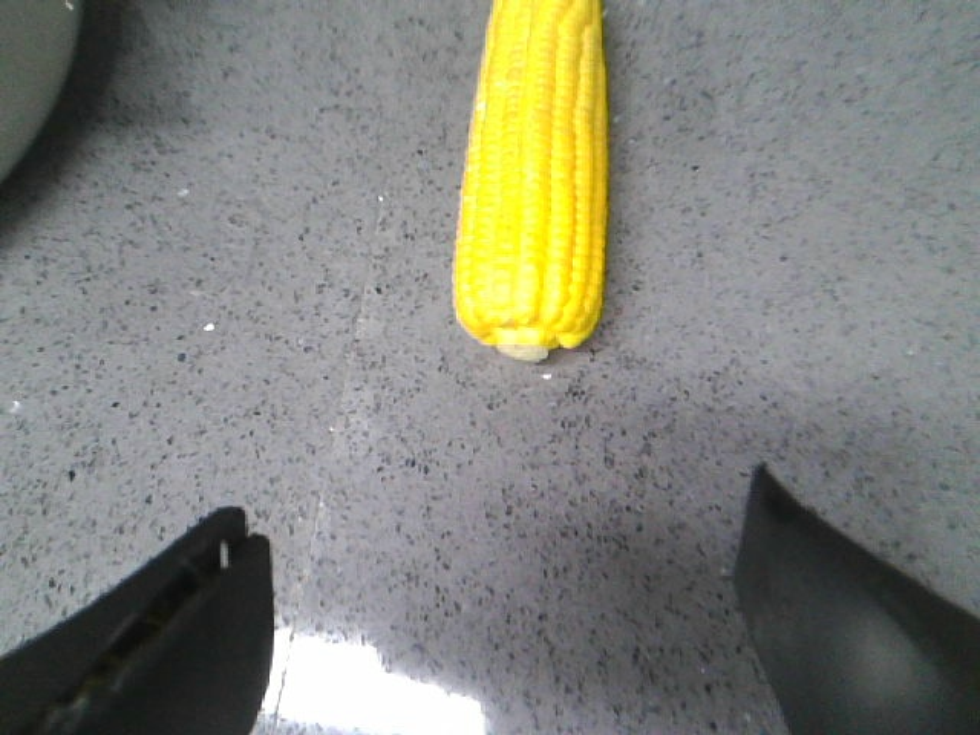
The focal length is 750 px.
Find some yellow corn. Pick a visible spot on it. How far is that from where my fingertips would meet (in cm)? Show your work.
Where the fingertips would meet: at (504, 556), depth ≈ 11.7 cm
Yellow corn: at (532, 213), depth ≈ 24.3 cm
Forward = object depth − fingertip depth = 24.3 − 11.7 = 12.6 cm
Right of the fingertips ≈ 1.2 cm
Down from the fingertips ≈ -7.6 cm
Total distance = √(forward² + right² + down²) = √(12.6² + 1.2² + (-7.6)²) = 14.8 cm
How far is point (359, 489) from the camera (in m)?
0.265
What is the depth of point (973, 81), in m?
0.305
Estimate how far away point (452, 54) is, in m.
0.318
